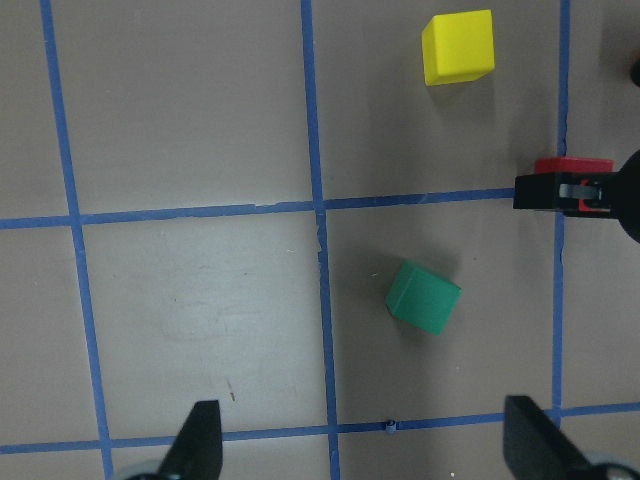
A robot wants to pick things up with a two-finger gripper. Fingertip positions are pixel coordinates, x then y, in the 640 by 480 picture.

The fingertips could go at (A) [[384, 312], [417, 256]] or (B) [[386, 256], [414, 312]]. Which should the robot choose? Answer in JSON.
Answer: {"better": "A", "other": "finger_hits_object"}

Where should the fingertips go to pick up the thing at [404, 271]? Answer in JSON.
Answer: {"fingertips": [[405, 333], [433, 251]]}

